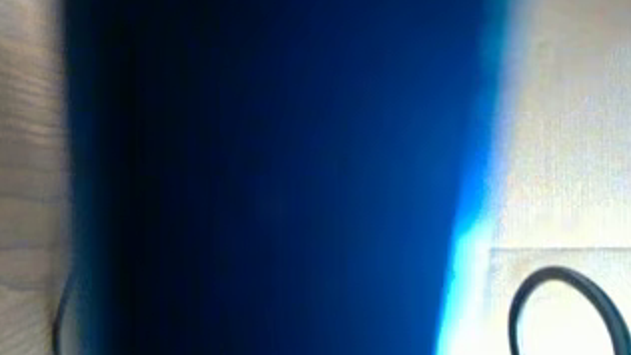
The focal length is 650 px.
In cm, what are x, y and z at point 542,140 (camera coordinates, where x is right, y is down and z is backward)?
(31.4, -5.3, -96.4)

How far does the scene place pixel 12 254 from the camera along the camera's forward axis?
30.6cm

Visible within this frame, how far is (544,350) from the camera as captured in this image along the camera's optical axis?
38.70 inches

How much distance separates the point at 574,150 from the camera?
96.3 centimetres

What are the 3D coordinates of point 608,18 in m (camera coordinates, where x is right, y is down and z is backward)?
(0.401, -0.222, -0.951)

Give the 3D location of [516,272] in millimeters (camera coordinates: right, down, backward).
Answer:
(280, 134, -975)

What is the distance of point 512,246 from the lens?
0.974 metres

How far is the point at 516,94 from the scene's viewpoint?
96.1cm

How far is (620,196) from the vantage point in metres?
0.964

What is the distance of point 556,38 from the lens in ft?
3.132

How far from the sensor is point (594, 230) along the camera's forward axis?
96.8cm

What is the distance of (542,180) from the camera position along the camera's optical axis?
3.172 feet

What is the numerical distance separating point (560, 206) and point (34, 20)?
2.669ft
